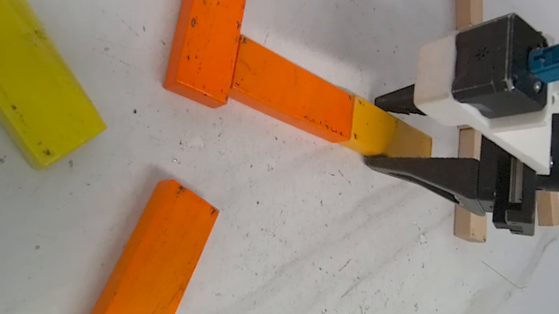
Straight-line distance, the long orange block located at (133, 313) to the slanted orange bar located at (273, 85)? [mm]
about 125 millimeters
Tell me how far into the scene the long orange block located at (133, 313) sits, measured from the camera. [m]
about 0.177 meters
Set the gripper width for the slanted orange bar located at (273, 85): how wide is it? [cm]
about 3.3 centimeters
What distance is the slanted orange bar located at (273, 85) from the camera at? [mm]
about 240 millimeters
